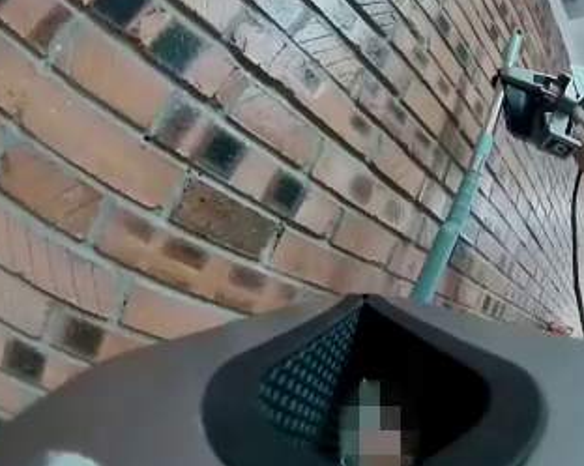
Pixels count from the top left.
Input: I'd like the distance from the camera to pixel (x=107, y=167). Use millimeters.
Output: 258 mm
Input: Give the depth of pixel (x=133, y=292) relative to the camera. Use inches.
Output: 11.7 in
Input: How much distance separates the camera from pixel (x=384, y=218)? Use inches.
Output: 16.5 in
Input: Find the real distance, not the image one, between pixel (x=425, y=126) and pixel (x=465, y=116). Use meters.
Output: 0.138 m
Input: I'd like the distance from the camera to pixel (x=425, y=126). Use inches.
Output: 16.4 in
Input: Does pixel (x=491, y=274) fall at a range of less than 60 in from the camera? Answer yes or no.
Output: yes
